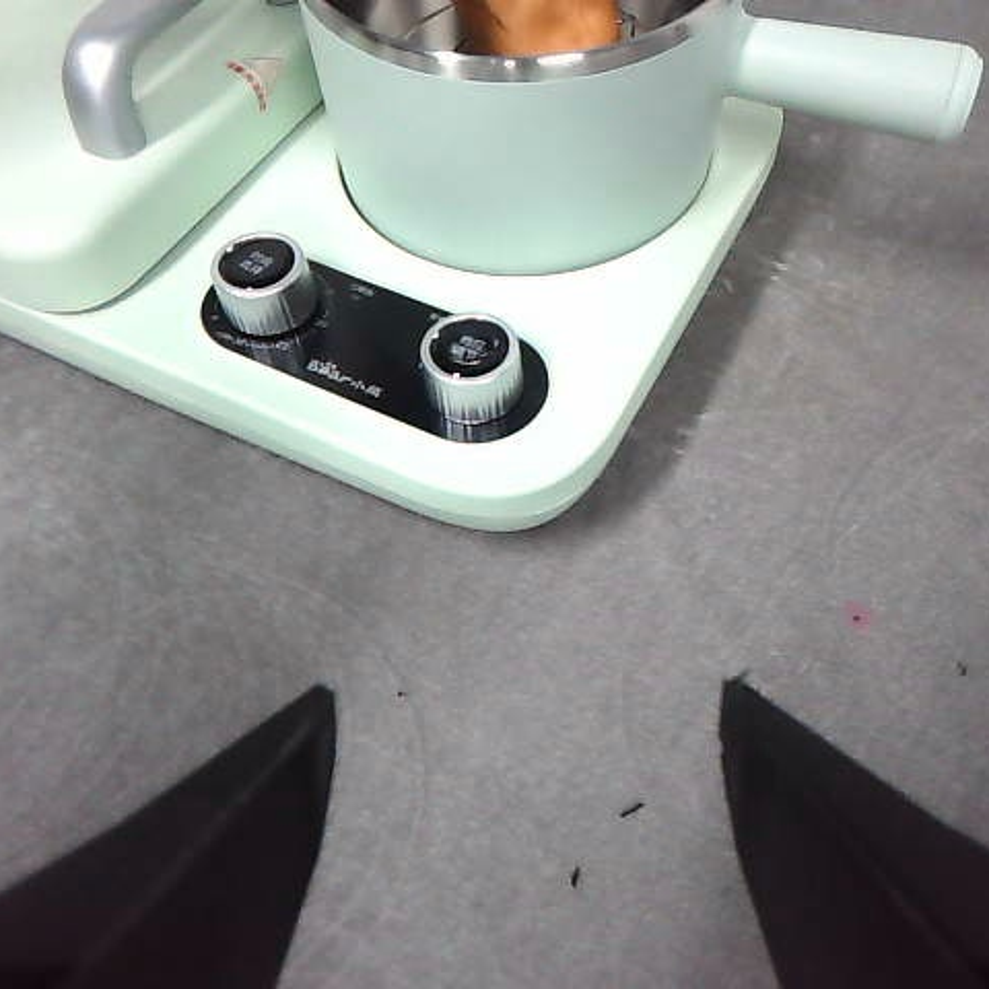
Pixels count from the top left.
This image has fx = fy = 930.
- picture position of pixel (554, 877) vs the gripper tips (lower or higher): lower
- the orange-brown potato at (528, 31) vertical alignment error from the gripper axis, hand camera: 10 cm up
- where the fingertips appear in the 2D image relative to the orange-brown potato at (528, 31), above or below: below
